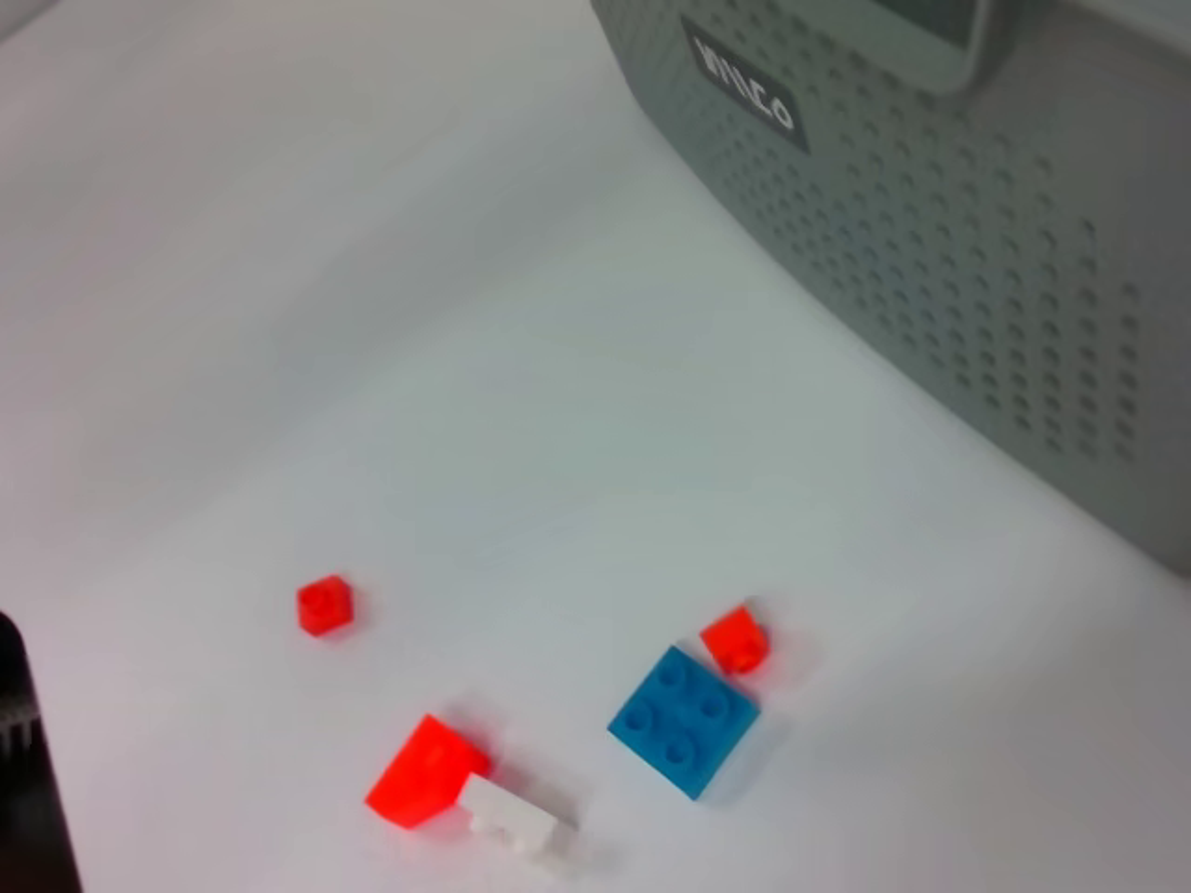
Input: how wide would u say the blue block is
Give it in m. Digits only.
Output: 0.033
Input: camera to the blue block distance pls
Give it in m. Digits only.
Output: 0.320
